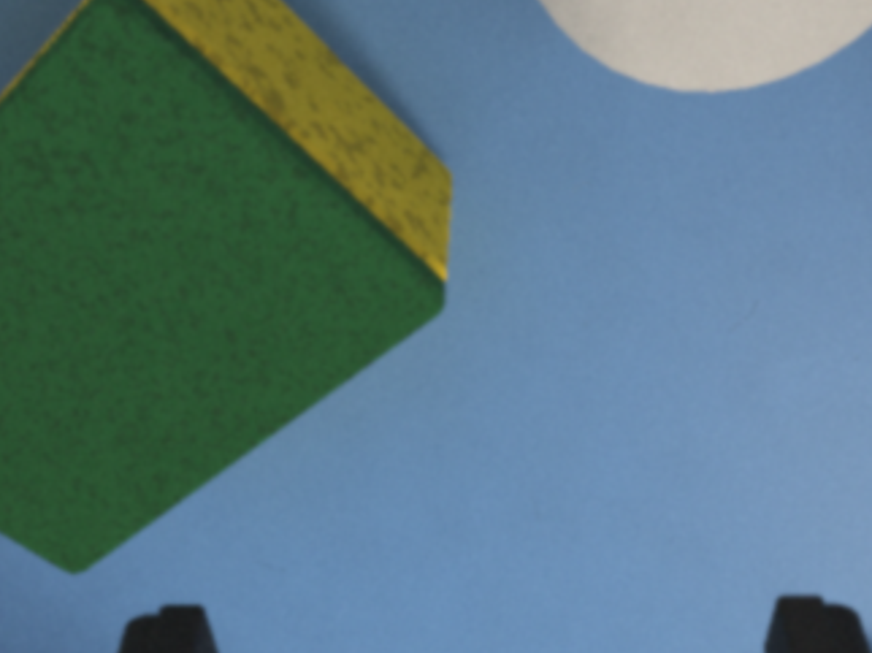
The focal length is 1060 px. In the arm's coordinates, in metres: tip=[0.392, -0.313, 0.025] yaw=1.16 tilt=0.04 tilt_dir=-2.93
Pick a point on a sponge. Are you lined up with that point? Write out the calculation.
Sponge: pixel (131, 261)
Going straight down, the gripper lands at: (491, 298)
Gap right in the picture: about -0.051 m
Gap up in the picture: about 0.034 m
Picture right, in the arm's axes = (cos(yaw), sin(yaw)) = (cos(1.16), sin(1.16)) = (0.399, 0.917)
Picture up, in the arm's axes = (-sin(yaw), cos(yaw)) = (-0.917, 0.399)
Move = gap right * picture right + gap up * picture up = -0.051 * (0.399, 0.917) + 0.034 * (-0.917, 0.399) = (-0.052, -0.033) m
Goal = tip + move = (0.392, -0.313) + (-0.052, -0.033) = (0.340, -0.346) m
Length of the move = sqrt((-0.052)^2 + (-0.033)^2) = 0.062 m
Lined up (within 0.02 m)? 0.062 >= 0.02, so no
